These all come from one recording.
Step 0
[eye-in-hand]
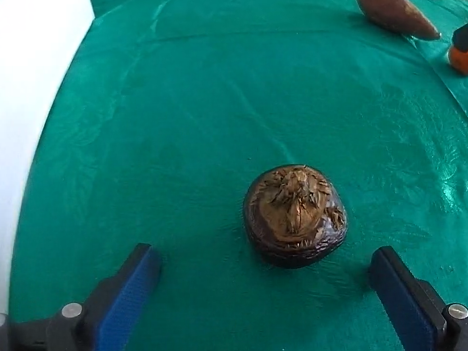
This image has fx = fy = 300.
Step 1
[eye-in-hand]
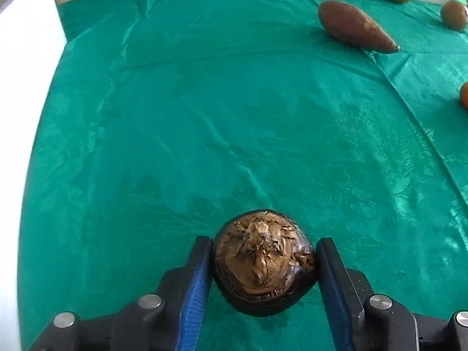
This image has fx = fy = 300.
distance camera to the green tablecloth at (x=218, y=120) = 200 mm.
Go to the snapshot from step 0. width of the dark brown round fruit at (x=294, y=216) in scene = 38 mm.
